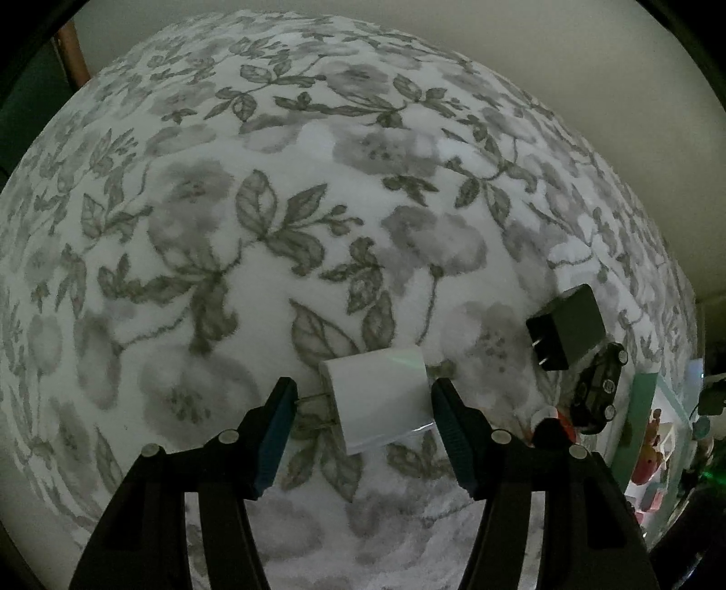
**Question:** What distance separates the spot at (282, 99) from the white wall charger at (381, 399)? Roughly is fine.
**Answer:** They're about 9 in apart.

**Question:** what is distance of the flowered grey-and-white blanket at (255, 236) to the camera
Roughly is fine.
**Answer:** 6 in.

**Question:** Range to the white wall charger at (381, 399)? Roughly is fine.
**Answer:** 4 in, roughly.

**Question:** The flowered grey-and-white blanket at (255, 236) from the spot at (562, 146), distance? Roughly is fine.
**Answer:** Estimated: 14 in.

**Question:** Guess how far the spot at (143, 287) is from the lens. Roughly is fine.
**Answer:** 5 in or so.

